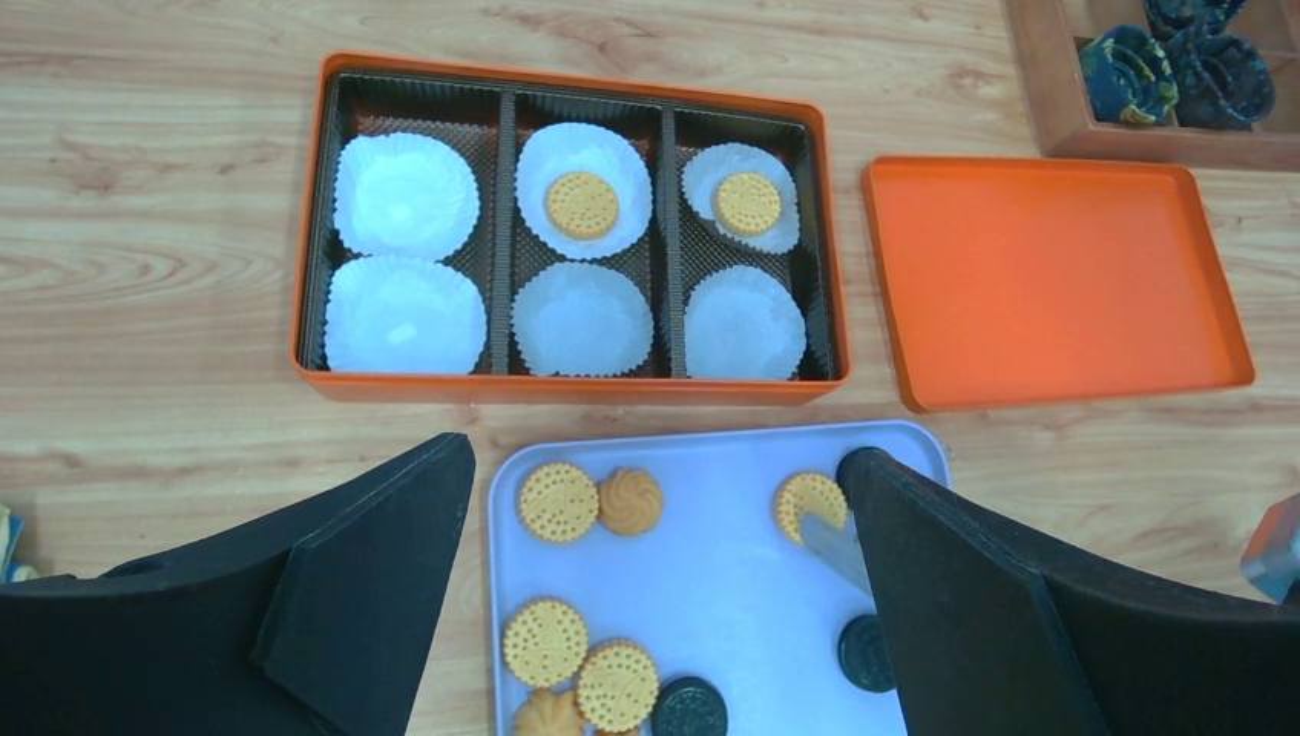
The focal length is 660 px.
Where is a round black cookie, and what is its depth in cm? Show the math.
Pixel: (684, 698)
Opposite edges: (655, 706), (724, 706)
Size in the image = 724 - 655 = 69 px
Actual size ~ 4.1 cm
Distance = focal length * actual size / size in the image = 660 * 4.1 / 69 = 39.2 cm
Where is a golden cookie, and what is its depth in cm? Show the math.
Pixel: (543, 640)
Opposite edges: (514, 673), (576, 612)
Size in the image = sqrt((576 - 514)**2 + (673 - 612)**2) = 87 px
Actual size ~ 4.6 cm
Distance = focal length * actual size / size in the image = 660 * 4.6 / 87 = 34.9 cm
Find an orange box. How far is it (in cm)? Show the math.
Pixel: (480, 106)
Opposite edges: (303, 221), (837, 273)
Size in the image = sqrt((837 - 303)**2 + (273 - 221)**2) = 537 px
Actual size ~ 32.5 cm
Distance = focal length * actual size / size in the image = 660 * 32.5 / 537 = 39.9 cm
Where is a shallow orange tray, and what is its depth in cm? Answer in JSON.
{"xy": [1053, 284], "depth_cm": 53.0}
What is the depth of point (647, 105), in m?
0.436
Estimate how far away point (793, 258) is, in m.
0.467
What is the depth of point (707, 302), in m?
0.436
